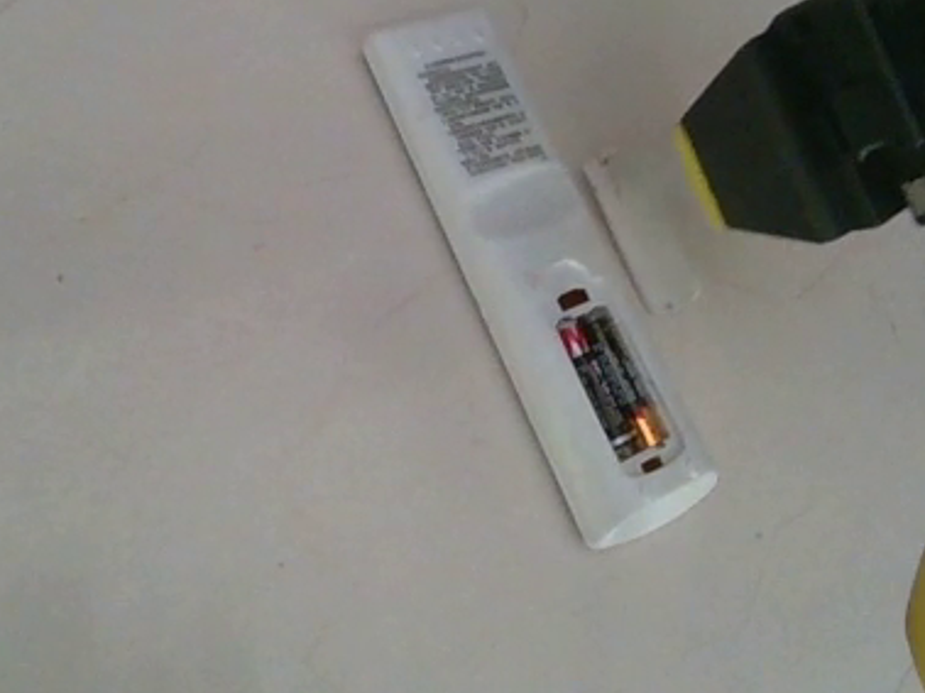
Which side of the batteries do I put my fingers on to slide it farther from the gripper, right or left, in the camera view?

left

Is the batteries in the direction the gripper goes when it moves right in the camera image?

yes

